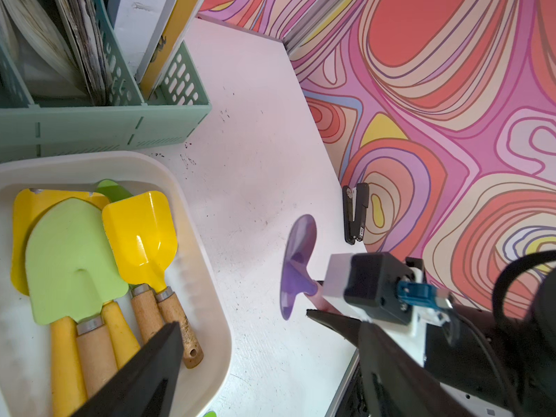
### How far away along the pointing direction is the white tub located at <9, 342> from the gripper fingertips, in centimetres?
approx. 6.0 cm

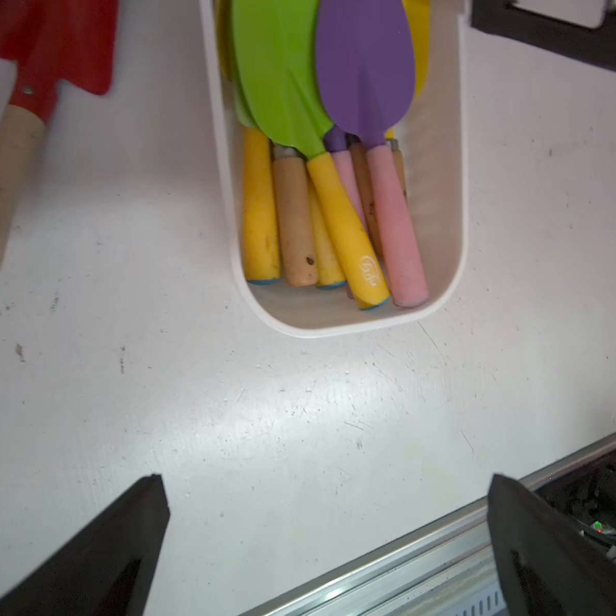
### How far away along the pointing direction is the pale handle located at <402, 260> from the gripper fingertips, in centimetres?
approx. 15.6 cm

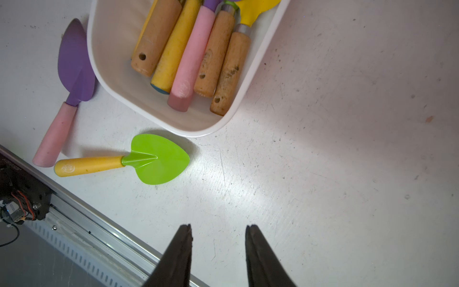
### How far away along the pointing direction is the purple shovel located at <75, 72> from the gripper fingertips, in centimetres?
approx. 19.4 cm

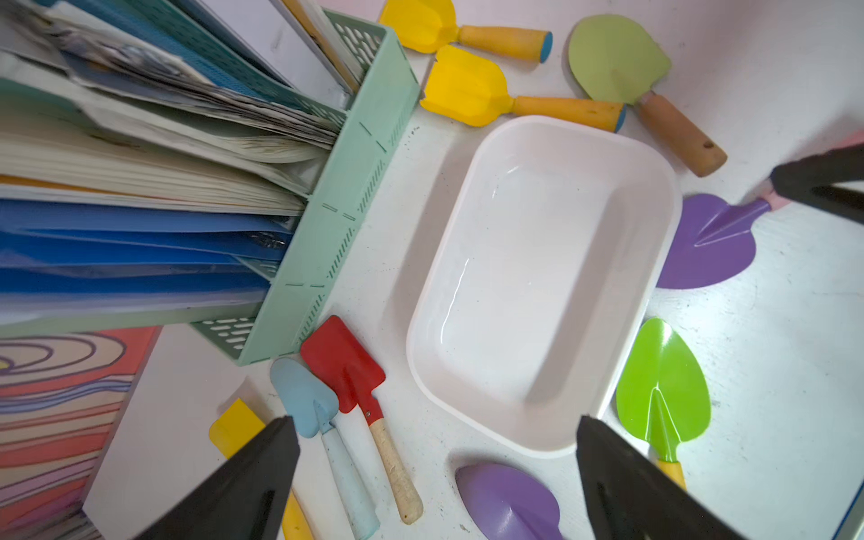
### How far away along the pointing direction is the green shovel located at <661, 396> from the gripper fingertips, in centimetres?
approx. 12.7 cm

